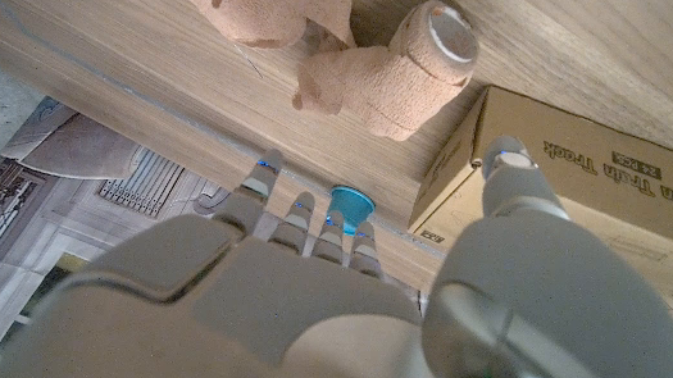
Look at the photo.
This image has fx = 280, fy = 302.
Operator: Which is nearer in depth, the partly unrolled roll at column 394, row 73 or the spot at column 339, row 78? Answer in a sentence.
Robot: Pretty sure it's the partly unrolled roll at column 394, row 73.
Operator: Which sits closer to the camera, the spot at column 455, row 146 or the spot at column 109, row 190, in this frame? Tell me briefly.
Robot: Should be the spot at column 455, row 146.
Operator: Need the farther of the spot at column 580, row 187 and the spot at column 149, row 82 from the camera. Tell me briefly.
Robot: The more distant is the spot at column 149, row 82.
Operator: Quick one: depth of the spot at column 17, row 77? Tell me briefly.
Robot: Roughly 0.641 m.
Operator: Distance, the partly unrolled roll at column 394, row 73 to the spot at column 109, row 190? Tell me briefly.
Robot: It comes to 0.745 m.
